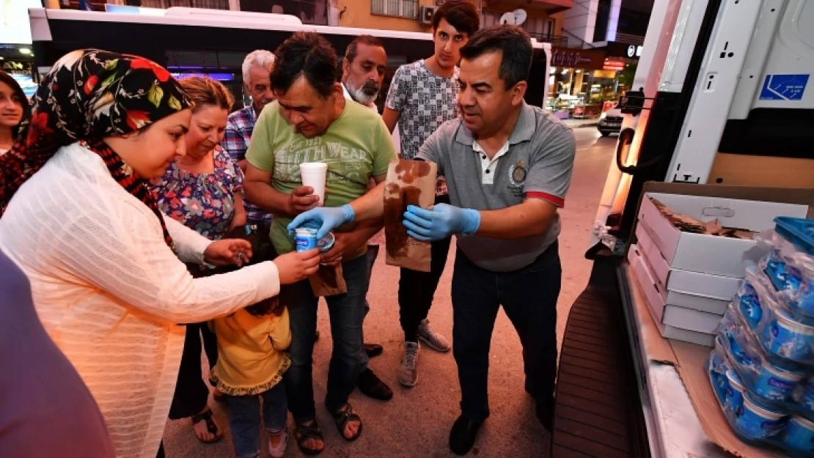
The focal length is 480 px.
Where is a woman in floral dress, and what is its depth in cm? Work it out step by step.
Pixel: (211, 216)
Endpoints: (198, 437), (207, 80)
Span in pixels = √((207 − 198)² + (437 − 80)²) = 357 px
Real span ≈ 151.2 cm
Depth = focal length × real span ÷ span in pixels = 480 × 151.2 ÷ 357 = 203.3 cm
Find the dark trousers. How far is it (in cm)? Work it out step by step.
Pixel: (522, 312)
Endpoints: (481, 420), (554, 242)
Span in pixels = √((554 − 481)² + (420 − 242)²) = 192 px
Real span ≈ 83.6 cm
Depth = focal length × real span ÷ span in pixels = 480 × 83.6 ÷ 192 = 209.0 cm
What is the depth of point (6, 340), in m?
0.85
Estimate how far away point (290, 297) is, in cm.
198.1
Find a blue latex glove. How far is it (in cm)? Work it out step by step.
Pixel: (441, 222)
Endpoints: (404, 223), (479, 220)
Span in pixels = √((479 − 404)² + (223 − 220)²) = 75 px
Real span ≈ 26.0 cm
Depth = focal length × real span ÷ span in pixels = 480 × 26.0 ÷ 75 = 166.4 cm
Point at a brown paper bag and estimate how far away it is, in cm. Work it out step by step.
Pixel: (394, 207)
Endpoints: (404, 267), (410, 160)
Span in pixels = √((410 − 404)² + (267 − 160)²) = 107 px
Real span ≈ 37.6 cm
Depth = focal length × real span ÷ span in pixels = 480 × 37.6 ÷ 107 = 168.7 cm
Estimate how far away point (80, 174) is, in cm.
121.6
